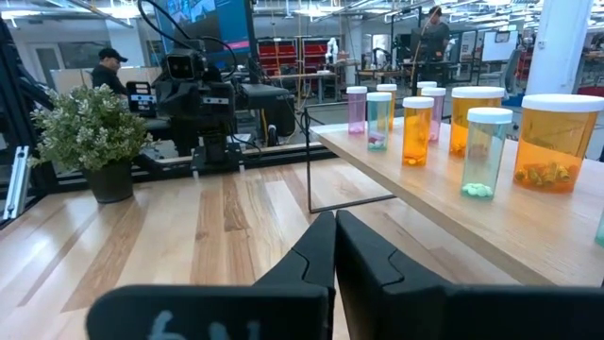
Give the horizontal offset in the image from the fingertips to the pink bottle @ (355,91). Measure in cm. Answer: right 5.5 centimeters
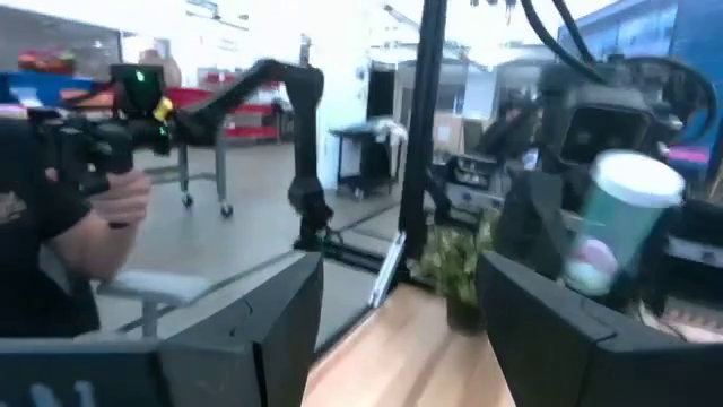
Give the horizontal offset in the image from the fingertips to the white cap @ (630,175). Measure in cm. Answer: right 9.6 centimeters
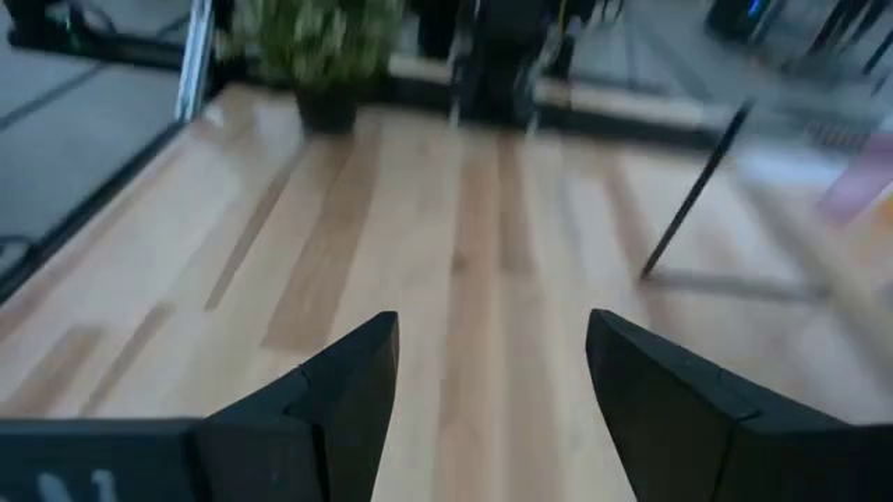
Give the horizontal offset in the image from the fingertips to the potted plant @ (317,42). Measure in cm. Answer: left 13.9 centimeters
